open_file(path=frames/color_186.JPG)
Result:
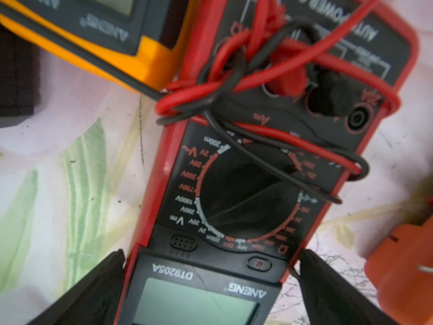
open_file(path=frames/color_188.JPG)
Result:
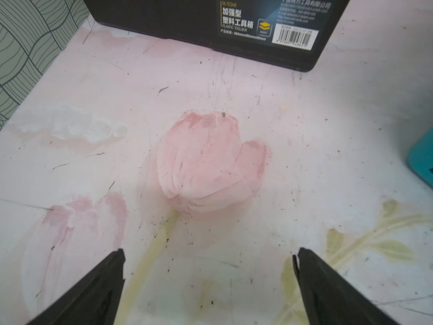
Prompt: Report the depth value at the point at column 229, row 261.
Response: Its depth is about 14.5 centimeters.

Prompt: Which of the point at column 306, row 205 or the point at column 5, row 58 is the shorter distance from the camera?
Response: Pretty sure it's the point at column 306, row 205.

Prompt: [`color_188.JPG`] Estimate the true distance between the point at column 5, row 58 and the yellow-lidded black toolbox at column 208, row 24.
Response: Roughly 28.1 centimeters.

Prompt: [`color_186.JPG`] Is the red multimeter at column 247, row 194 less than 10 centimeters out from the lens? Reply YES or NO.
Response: YES

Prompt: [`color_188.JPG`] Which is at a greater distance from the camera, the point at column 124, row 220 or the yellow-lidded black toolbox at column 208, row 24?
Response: That would be the yellow-lidded black toolbox at column 208, row 24.

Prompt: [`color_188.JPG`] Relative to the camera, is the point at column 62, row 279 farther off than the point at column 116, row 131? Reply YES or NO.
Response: NO

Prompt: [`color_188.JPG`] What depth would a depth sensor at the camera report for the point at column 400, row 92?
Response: About 20.7 centimeters from the camera.

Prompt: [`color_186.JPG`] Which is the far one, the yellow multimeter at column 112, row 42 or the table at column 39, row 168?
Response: I'd go with the table.

